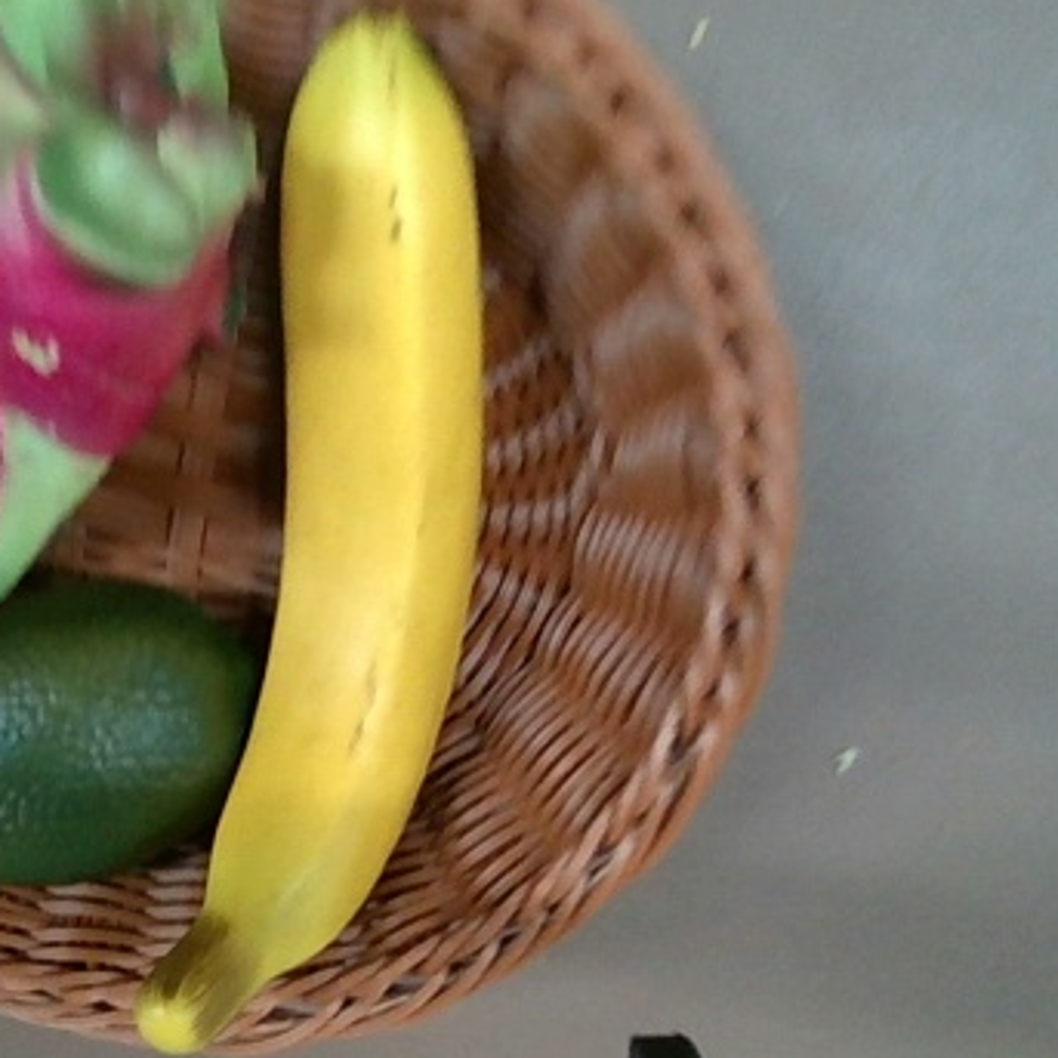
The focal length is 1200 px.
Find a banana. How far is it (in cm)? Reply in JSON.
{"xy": [384, 245], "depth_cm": 22.2}
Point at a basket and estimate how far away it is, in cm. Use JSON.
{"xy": [643, 393], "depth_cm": 24.4}
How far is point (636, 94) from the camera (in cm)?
21.2
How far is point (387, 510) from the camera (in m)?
0.242
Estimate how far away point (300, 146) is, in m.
0.223
